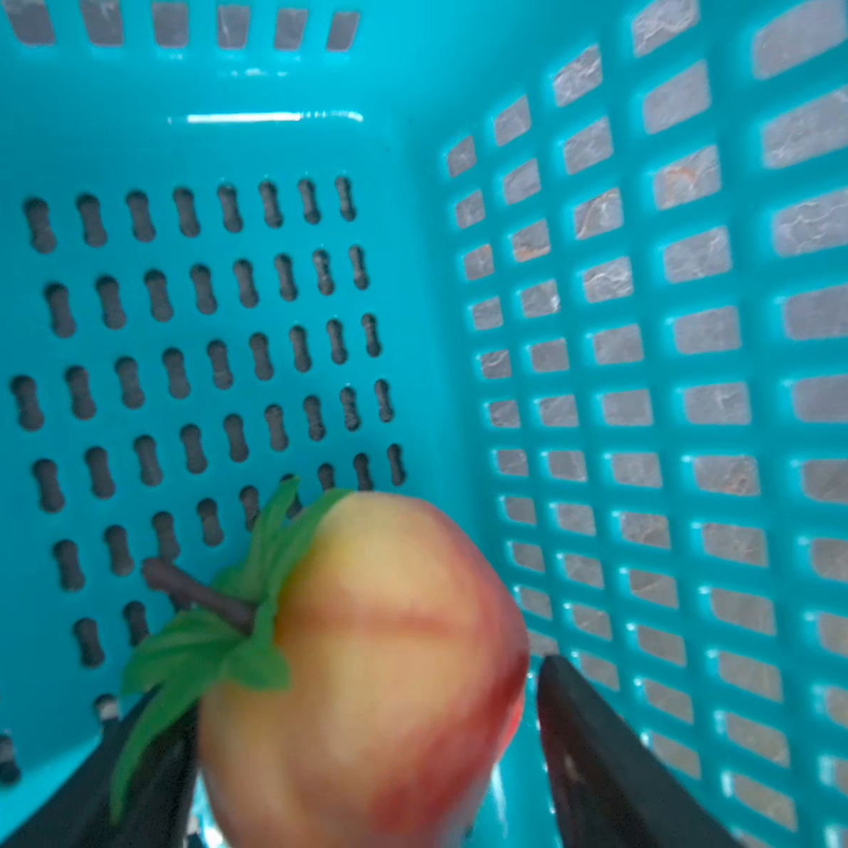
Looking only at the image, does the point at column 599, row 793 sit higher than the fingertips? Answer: No
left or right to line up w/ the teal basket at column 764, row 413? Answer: Right
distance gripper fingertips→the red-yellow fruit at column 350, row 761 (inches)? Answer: 1.0 in
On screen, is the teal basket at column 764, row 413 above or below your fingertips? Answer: Above
